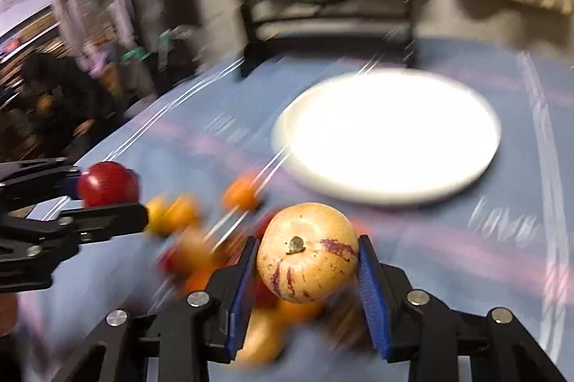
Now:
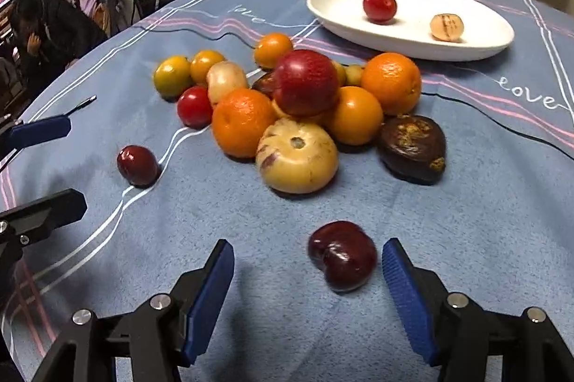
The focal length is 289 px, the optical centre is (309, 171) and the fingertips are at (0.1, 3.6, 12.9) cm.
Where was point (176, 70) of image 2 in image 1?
[156, 218]
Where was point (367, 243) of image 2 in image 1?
out of view
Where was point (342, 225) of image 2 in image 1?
out of view
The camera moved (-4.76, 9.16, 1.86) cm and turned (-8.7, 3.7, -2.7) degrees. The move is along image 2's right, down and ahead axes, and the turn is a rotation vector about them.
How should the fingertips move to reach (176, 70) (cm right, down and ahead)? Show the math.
Match in image 1: (156, 218)
Lens distortion: too large to triangulate
Estimated depth ≈ 23.3 cm
Right of the camera ≈ -12.2 cm
Down from the camera ≈ -9.2 cm
From the fingertips = (right, down, depth) − fingertips = (-12.2, -9.2, 23.3) − (0.1, 3.6, 12.9) = (-12.3, -12.8, 10.4) cm
Would closing now pinch that exact spot? no
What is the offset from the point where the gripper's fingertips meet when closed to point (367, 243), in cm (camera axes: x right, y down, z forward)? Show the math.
Match in image 1: out of view, so can't triangulate
Estimated depth ≈ 12.2 cm
Right of the camera ≈ 2.5 cm
Down from the camera ≈ 3.2 cm
From the fingertips = (right, down, depth) − fingertips = (2.5, 3.2, 12.2) − (0.1, 3.6, 12.9) = (2.4, -0.4, -0.7) cm
Would closing now pinch that exact spot? maybe
